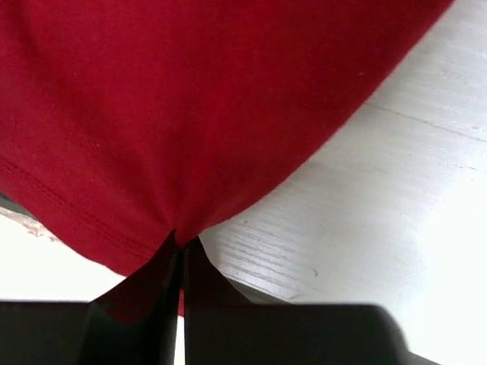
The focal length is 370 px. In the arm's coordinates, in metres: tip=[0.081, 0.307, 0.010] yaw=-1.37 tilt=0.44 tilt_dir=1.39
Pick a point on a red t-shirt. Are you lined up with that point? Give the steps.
Red t-shirt: at (137, 104)
Spot straight below the gripper: (186, 238)
Offset right in the picture ≈ -0.014 m
Offset up in the picture ≈ 0.058 m
Picture right, in the arm's axes = (cos(yaw), sin(yaw)) = (cos(-1.37), sin(-1.37)) = (0.199, -0.980)
Picture up, in the arm's axes = (-sin(yaw), cos(yaw)) = (0.980, 0.199)
Move = offset right · picture right + offset up · picture up = -0.014 · (0.199, -0.980) + 0.058 · (0.980, 0.199) = (0.054, 0.025) m
Goal = tip + move = (0.081, 0.307) + (0.054, 0.025) = (0.135, 0.332) m
Distance to move = √(0.054² + 0.025²) = 0.060 m
Lined up (within 0.02 m)? 0.060 ≥ 0.02, so no
